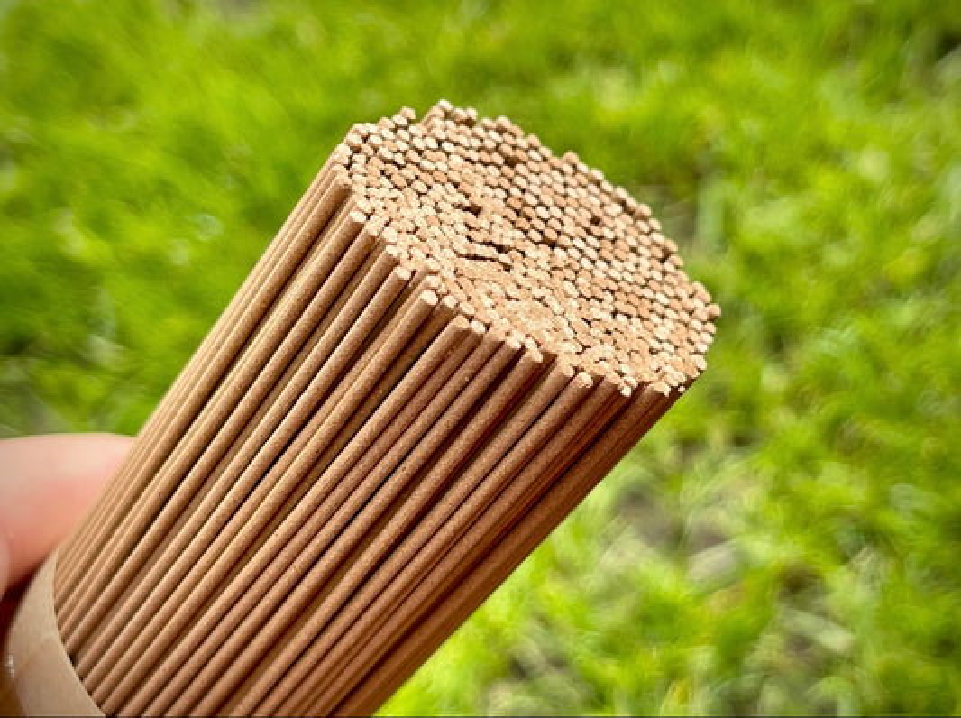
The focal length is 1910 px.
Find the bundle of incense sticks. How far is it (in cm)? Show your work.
Pixel: (379, 426)
Edge pixels: (103, 708), (612, 188)
Span in pixels = √((612 - 103)² + (708 - 188)²) = 728 px
True span ≈ 6.3 cm
Distance = focal length × true span / span in pixels = 1910 × 6.3 / 728 = 16.5 cm
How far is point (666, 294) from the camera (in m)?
0.173
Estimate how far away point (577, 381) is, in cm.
15.4
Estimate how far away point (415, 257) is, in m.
0.156
